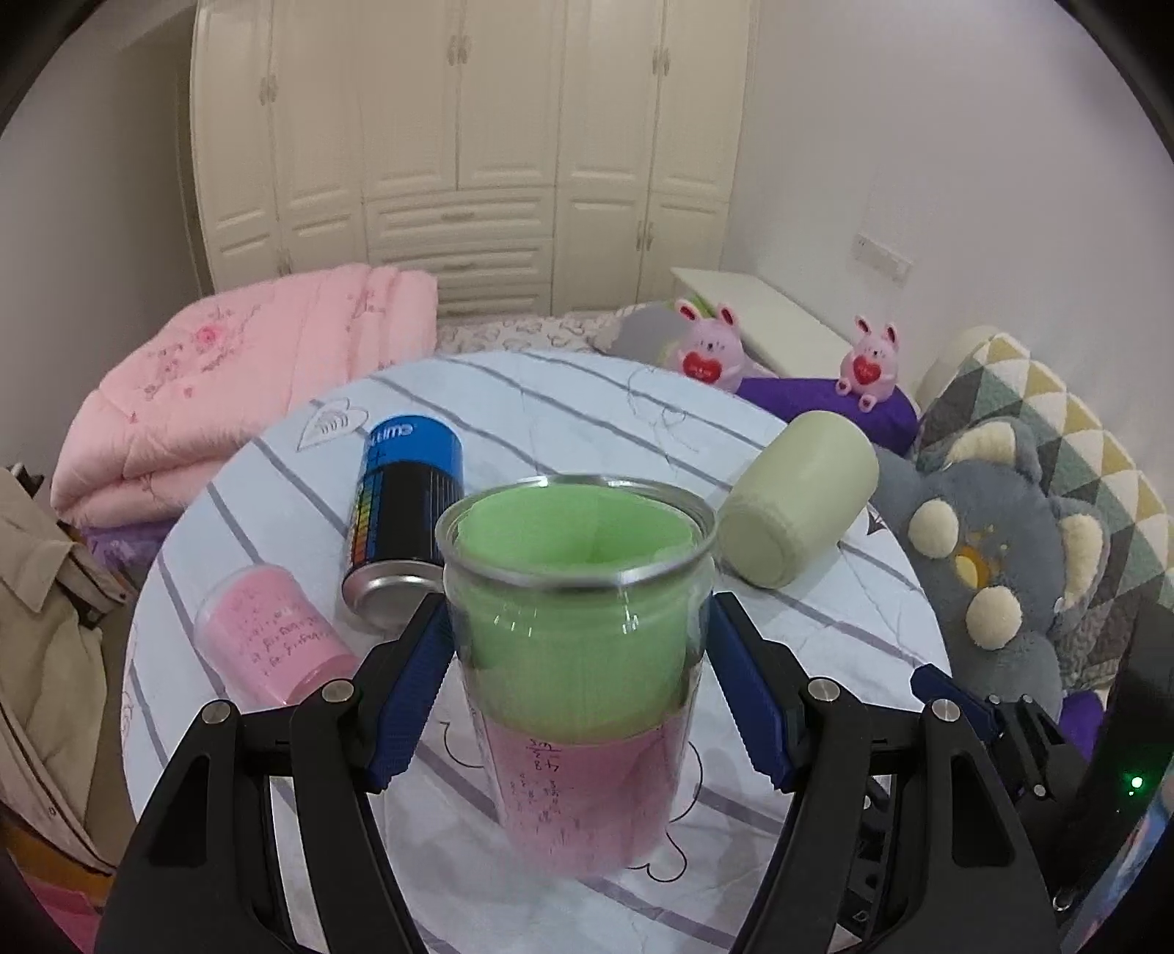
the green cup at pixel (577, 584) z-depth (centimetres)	8
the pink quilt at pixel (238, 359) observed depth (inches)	30
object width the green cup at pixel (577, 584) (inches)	2
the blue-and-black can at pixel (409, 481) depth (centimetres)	22
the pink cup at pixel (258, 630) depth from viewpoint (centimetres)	15
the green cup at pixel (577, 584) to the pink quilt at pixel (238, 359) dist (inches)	41
